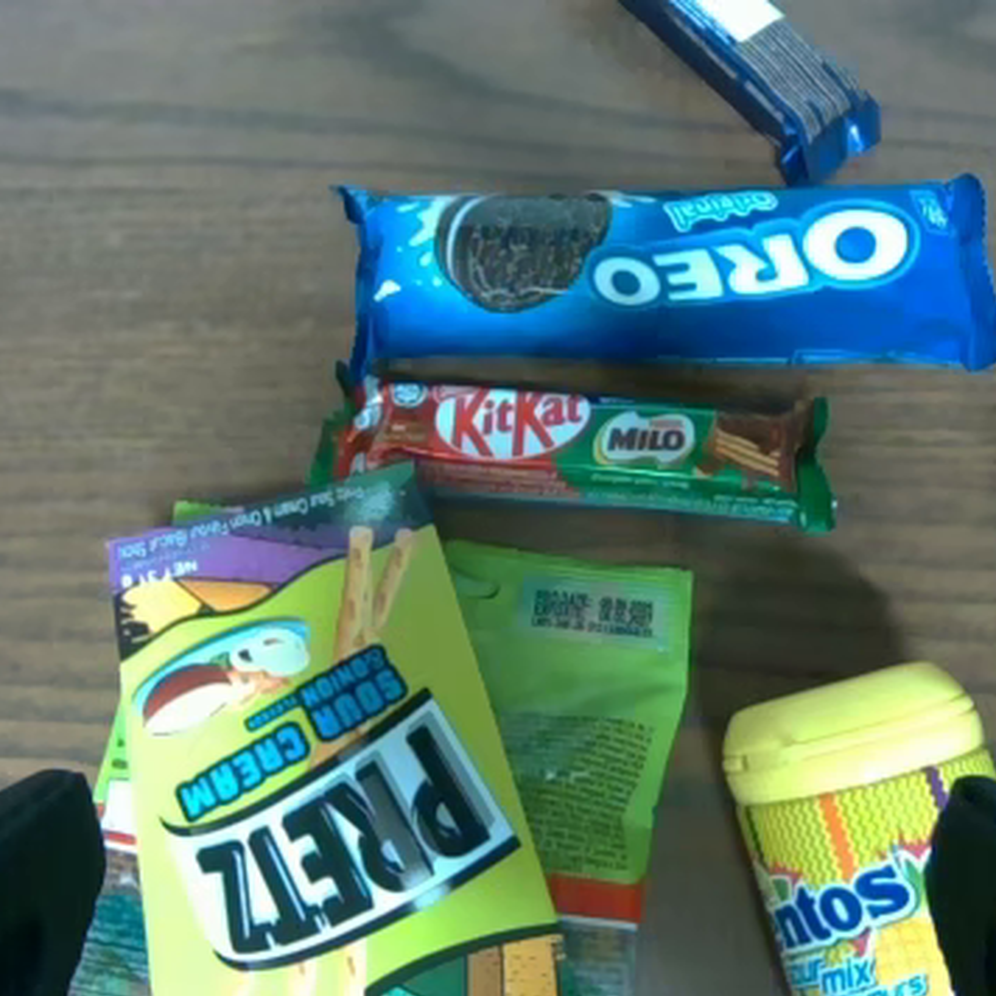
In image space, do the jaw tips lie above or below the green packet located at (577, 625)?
Below
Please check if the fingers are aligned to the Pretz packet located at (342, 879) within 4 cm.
No
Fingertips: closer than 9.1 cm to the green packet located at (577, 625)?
No
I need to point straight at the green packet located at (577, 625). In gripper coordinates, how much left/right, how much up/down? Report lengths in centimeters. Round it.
2 right, 6 down
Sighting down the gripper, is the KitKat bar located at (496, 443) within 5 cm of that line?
Yes
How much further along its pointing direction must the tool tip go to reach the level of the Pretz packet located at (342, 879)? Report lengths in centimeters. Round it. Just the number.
6
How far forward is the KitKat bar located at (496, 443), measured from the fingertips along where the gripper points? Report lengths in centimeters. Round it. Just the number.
15
